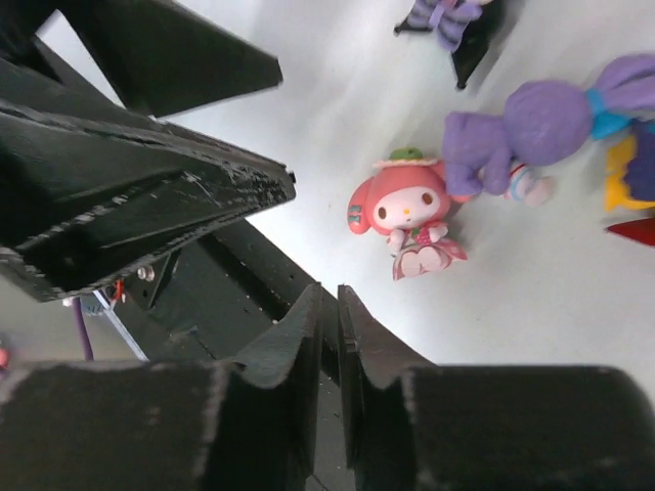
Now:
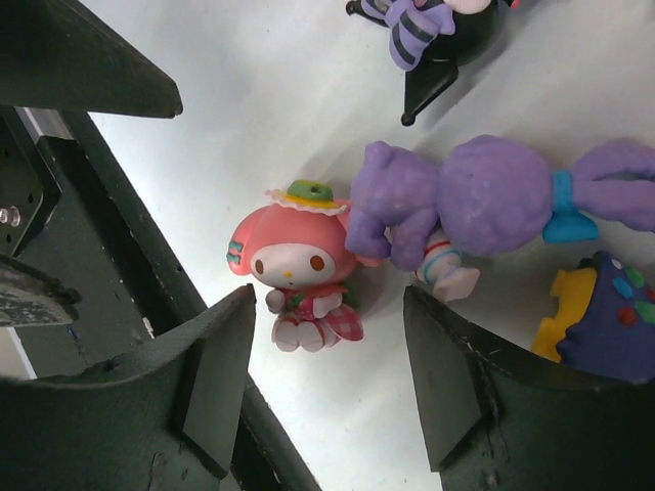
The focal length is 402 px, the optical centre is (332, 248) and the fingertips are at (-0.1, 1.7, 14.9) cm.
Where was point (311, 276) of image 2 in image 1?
[424, 210]
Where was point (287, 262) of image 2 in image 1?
[404, 201]
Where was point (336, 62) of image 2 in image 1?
[393, 75]
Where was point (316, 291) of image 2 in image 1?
[427, 224]
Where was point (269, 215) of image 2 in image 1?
[380, 176]
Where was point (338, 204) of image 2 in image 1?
[428, 159]
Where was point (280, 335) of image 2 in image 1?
[405, 265]
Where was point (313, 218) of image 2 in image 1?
[416, 169]
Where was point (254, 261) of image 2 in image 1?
[377, 210]
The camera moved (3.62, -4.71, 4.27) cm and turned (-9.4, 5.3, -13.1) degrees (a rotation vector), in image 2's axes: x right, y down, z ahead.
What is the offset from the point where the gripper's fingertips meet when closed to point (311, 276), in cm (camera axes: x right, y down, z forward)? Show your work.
Match in image 1: (424, 210)
Lens distortion: small
Corrected for the turn = (424, 210) rotated by (9.4, -5.3, 13.1) degrees = (401, 162)
Shift in y = 162 − 276 = -114 px
Pixels from centre = 162 − 248 = -86 px
Depth = (focal length × move down − pixels from centre × move ahead) / shift = (402 × (-4.71) − (-86) × 4.27) / (-114) = (-1893.42 − (-367.22)) / (-114) = -1526.2 / (-114) = 13.4 cm
Right of the camera = (x − centre x) × depth / focal length = (311 − 332) × 13.4 / 402 = -0.7 cm
Down from the camera = (y − centre y) × depth / focal length = (276 − 248) × 13.4 / 402 = 0.9 cm
From the fingertips = (right, down, depth) − fingertips = (-0.7, 0.9, 13.4) − (-0.1, 1.7, 14.9) = (-0.6, -0.8, -1.5) cm
Between the fingers? maybe
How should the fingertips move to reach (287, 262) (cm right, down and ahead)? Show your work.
Match in image 1: (404, 201)
Lens distortion: small
Corrected for the turn = (404, 201) rotated by (9.4, -5.3, 13.1) degrees = (384, 148)
Shift in y = 148 − 262 = -114 px
Pixels from centre = 148 − 248 = -100 px
Depth = (focal length × move down − pixels from centre × move ahead) / shift = (402 × (-4.71) − (-100) × 4.27) / (-114) = (-1893.42 − (-427)) / (-114) = -1466.42 / (-114) = 12.9 cm
Right of the camera = (x − centre x) × depth / focal length = (287 − 332) × 12.9 / 402 = -1.4 cm
Down from the camera = (y − centre y) × depth / focal length = (262 − 248) × 12.9 / 402 = 0.4 cm
From the fingertips = (right, down, depth) − fingertips = (-1.4, 0.4, 12.9) − (-0.1, 1.7, 14.9) = (-1.3, -1.3, -2.0) cm
Between the fingers? no
